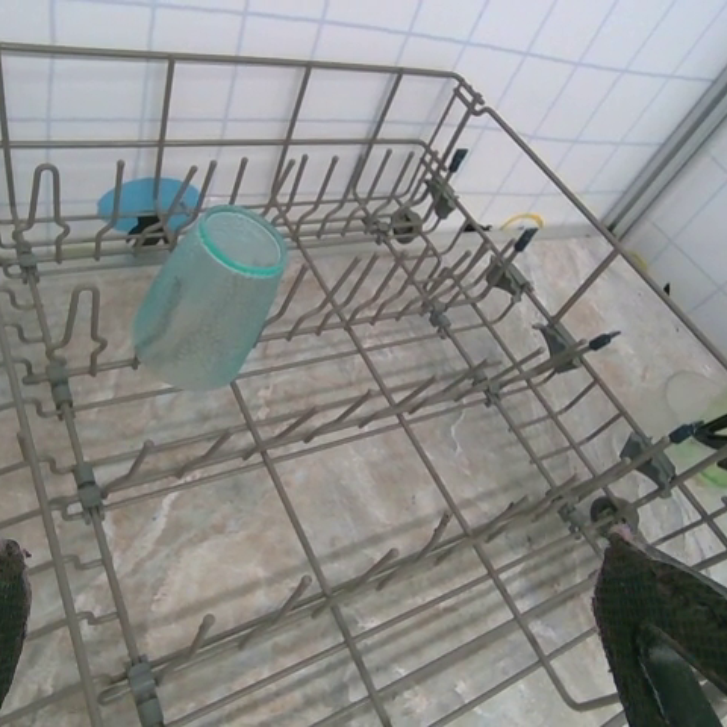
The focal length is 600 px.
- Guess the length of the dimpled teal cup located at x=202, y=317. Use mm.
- 115 millimeters
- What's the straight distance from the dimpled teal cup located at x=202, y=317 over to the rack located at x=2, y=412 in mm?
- 158 millimeters
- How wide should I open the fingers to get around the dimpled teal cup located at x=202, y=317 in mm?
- 67 millimeters
